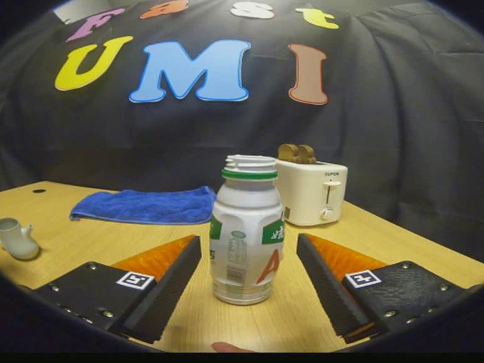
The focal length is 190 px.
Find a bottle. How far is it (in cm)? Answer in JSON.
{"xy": [248, 225], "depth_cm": 13.5}
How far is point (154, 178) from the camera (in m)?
0.563
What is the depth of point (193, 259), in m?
0.125
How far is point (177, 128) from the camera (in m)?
0.530
